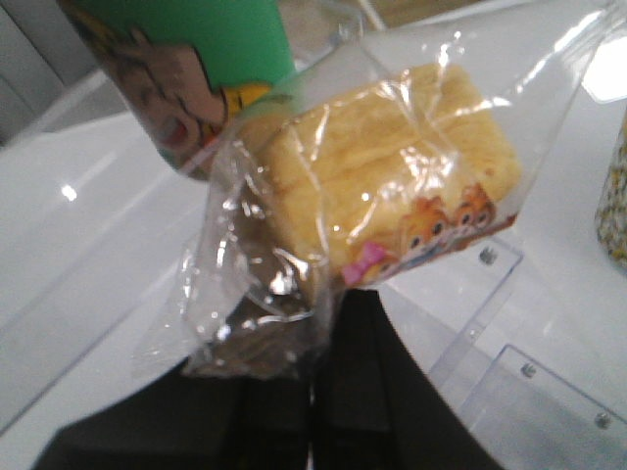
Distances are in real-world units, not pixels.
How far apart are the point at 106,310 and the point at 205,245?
341 mm

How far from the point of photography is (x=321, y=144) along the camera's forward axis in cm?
11.1

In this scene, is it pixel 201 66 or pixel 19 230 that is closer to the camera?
pixel 201 66

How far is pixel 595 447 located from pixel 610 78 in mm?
312

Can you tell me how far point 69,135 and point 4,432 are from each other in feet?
1.099

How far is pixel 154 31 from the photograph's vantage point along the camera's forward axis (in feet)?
0.452

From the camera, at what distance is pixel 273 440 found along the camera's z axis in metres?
0.072

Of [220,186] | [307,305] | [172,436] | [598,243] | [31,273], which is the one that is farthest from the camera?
[31,273]

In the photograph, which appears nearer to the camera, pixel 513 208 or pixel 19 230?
pixel 513 208

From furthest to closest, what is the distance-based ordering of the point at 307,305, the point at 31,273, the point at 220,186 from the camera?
the point at 31,273 > the point at 220,186 > the point at 307,305

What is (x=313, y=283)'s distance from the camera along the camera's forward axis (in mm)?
95

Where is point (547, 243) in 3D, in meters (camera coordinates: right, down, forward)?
(0.173, 0.022, 0.360)

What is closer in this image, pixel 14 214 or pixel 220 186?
pixel 220 186

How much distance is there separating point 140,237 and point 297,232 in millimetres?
387

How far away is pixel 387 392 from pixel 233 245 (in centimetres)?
4.5

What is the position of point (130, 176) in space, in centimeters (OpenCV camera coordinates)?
(-19.2, -3.8, 50.4)

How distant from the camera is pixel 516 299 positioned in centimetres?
34.0

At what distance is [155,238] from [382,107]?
370 millimetres

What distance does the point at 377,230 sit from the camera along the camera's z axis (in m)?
0.101

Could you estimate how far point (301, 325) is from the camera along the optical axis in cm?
9.2

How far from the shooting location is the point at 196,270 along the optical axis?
0.109 m

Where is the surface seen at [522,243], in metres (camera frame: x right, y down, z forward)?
(0.157, 0.023, 0.363)

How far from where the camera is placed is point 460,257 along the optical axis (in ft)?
1.207
